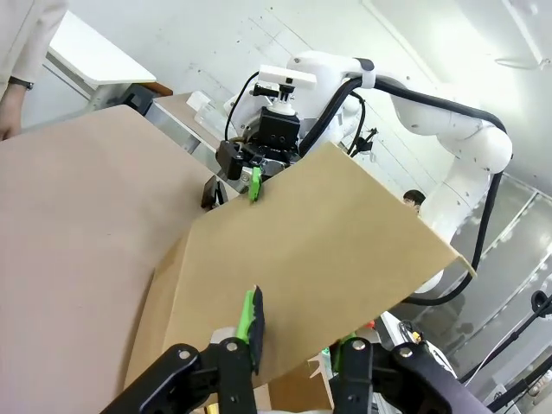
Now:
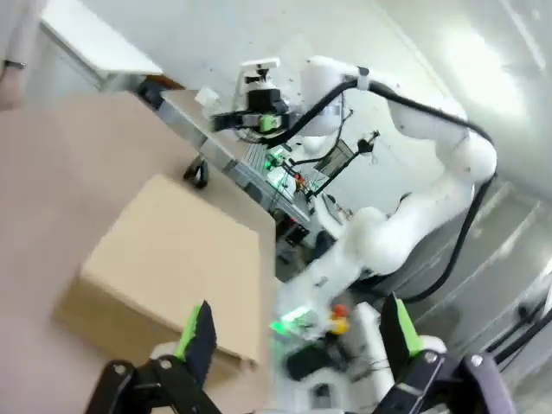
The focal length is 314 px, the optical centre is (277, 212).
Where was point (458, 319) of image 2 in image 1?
[463, 310]
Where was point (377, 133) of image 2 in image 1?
[375, 130]
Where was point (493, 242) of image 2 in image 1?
[492, 231]
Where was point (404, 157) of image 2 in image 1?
[398, 150]
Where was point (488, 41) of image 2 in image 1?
[483, 31]
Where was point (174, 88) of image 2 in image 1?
[163, 93]
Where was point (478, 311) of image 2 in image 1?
[483, 301]
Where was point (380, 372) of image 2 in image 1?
hidden
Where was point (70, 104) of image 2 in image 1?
[66, 127]
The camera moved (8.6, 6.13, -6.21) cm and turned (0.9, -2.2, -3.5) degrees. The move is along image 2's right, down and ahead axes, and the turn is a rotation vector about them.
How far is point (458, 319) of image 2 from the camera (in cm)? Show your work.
Same point in image 1: (463, 310)
Lens distortion: too large to triangulate
Depth ≈ 237.4 cm
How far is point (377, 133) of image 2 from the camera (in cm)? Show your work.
Same point in image 1: (375, 130)
Lens distortion: too large to triangulate
Depth ≈ 212.6 cm
